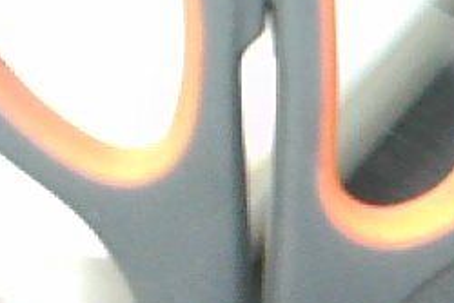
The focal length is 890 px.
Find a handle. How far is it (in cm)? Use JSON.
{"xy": [164, 202], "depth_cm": 10.0}
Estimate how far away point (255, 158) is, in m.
0.113
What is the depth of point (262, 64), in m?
0.113
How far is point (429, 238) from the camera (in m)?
0.100
